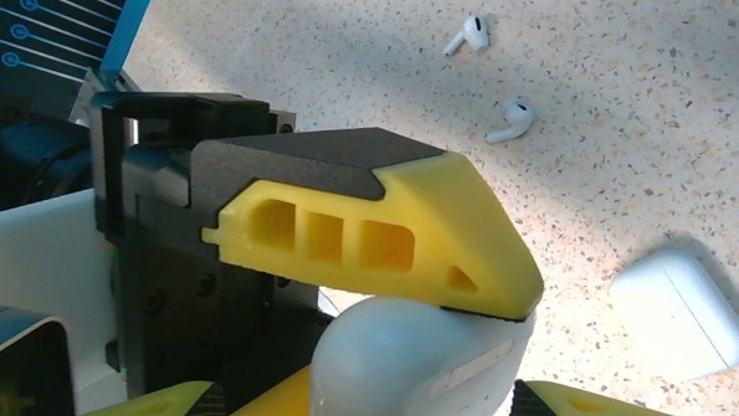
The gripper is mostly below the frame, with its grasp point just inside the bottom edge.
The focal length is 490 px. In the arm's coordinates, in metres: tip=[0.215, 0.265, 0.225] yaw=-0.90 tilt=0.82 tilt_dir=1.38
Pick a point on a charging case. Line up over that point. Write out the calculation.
Charging case: at (681, 316)
Spot straight below the gripper: (366, 405)
Offset right in the picture ≈ 0.045 m
Offset up in the picture ≈ 0.008 m
Picture right, in the arm's axes = (cos(yaw), sin(yaw)) = (cos(-0.90), sin(-0.90)) = (0.622, -0.783)
Picture up, in the arm's axes = (-sin(yaw), cos(yaw)) = (0.783, 0.622)
Move = offset right × picture right + offset up × picture up = 0.045 × (0.622, -0.783) + 0.008 × (0.783, 0.622) = (0.034, -0.030) m
Goal = tip + move = (0.215, 0.265) + (0.034, -0.030) = (0.249, 0.235) m
Length of the move = √(0.034² + (-0.030)²) = 0.045 m
Lined up before the move (within 0.02 m)? 0.045 ≥ 0.02, so no
